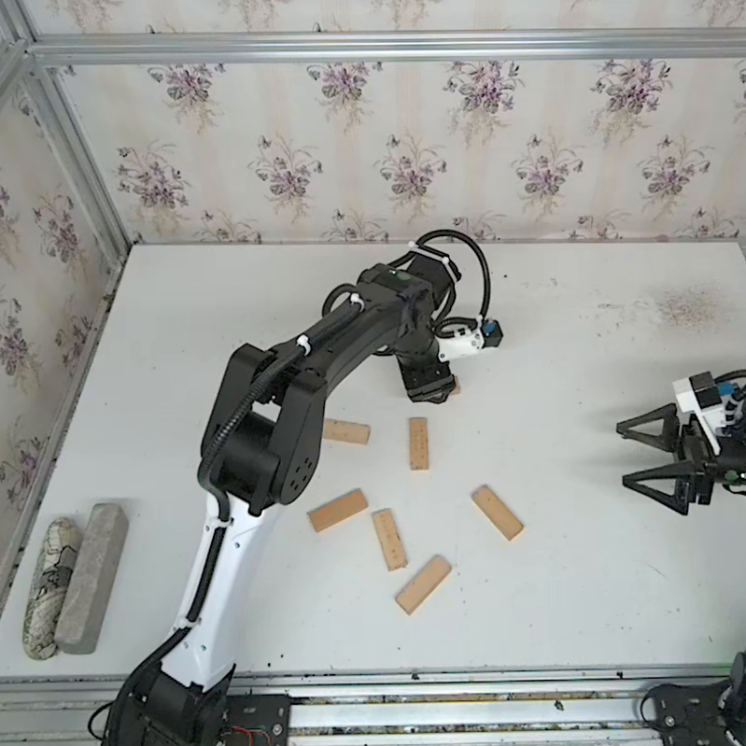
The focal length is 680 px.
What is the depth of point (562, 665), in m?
0.795
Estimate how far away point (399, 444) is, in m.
0.971
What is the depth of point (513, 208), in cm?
122.4
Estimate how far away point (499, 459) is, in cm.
94.5
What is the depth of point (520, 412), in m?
0.989
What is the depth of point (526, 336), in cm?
110.1
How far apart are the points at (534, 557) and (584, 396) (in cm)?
26.2
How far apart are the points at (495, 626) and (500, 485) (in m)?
0.180
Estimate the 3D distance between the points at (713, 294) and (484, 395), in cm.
45.4
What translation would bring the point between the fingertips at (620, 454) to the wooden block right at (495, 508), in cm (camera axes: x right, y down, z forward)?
-14.8, 8.7, 6.8
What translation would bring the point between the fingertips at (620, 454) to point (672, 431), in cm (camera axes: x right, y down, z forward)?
7.6, -2.2, 3.3
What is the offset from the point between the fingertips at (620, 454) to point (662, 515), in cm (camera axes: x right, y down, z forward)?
3.4, 6.1, -5.2
